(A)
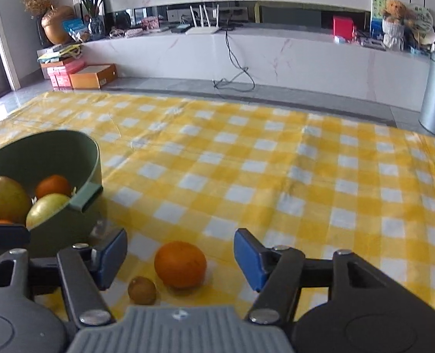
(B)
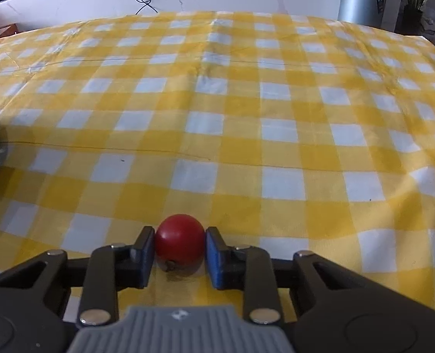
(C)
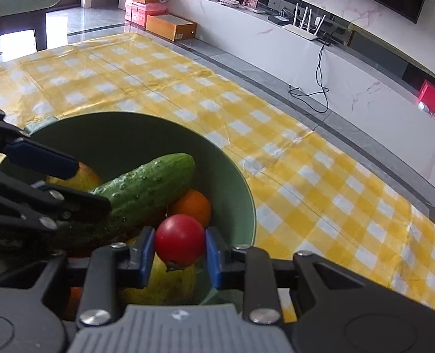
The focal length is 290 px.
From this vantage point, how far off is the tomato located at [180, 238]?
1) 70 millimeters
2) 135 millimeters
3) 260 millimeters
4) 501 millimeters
2
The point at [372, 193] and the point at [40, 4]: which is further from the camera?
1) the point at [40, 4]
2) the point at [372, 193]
1
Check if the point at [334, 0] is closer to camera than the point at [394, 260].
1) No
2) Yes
1
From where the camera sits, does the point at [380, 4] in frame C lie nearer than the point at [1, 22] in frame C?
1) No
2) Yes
1
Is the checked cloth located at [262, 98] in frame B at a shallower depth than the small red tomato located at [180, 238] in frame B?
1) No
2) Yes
1
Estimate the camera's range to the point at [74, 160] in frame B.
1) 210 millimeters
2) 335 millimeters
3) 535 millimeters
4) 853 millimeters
1
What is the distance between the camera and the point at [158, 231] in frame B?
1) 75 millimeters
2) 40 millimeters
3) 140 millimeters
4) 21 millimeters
3
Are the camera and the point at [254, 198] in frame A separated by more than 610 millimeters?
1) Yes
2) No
2
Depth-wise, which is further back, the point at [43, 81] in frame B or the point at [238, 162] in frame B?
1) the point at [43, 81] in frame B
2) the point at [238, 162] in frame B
1
